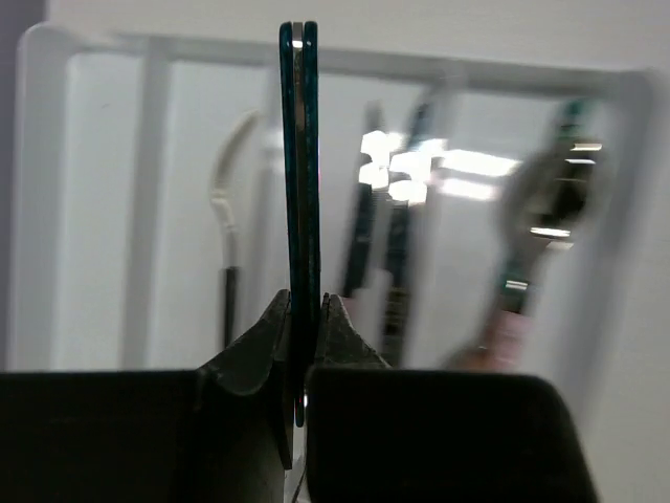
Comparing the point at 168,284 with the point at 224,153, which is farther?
the point at 168,284

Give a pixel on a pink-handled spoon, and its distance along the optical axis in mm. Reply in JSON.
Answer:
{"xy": [529, 272], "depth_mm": 231}

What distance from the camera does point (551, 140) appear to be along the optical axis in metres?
0.233

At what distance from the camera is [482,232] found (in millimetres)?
246

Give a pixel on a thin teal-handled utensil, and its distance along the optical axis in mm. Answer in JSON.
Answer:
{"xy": [300, 178], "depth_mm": 106}

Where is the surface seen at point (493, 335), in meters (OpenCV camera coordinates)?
(0.096, 0.046, 0.236)

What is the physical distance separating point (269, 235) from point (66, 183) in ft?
0.509

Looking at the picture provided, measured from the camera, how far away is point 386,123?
24.8cm

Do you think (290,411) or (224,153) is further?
(224,153)

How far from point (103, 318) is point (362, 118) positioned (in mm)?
232

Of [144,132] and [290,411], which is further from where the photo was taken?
[144,132]

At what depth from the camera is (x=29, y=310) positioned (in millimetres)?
283

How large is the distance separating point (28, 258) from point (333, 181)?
0.699ft

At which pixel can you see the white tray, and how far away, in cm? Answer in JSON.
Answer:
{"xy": [31, 157], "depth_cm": 26.5}

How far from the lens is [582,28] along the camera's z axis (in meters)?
0.227

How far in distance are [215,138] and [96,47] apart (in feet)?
0.336

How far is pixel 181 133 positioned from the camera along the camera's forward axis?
0.271 m

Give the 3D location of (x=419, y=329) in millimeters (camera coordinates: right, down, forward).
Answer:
(58, 46, 258)

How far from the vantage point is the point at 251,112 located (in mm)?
261

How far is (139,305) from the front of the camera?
0.290 m
